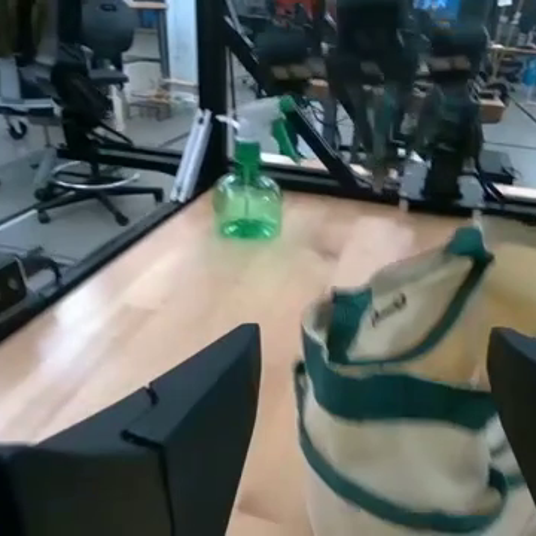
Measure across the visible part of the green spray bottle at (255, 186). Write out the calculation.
True size ≈ 16.1 cm
Endpoints: (252, 239), (260, 101)
Size in the image = sqrt((260 - 252)^2 + (239 - 101)^2) = 138 px
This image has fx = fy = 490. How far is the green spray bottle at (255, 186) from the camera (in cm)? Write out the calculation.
Depth = focal length * true size / size in the image = 490 * 16.1 / 138 = 57.2 cm
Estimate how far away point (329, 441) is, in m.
0.178
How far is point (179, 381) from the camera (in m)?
0.077
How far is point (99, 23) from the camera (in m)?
2.605
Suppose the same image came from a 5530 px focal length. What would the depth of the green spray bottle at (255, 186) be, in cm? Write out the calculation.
Depth = focal length * true size / size in the image = 5530 * 16.1 / 138 = 645.2 cm
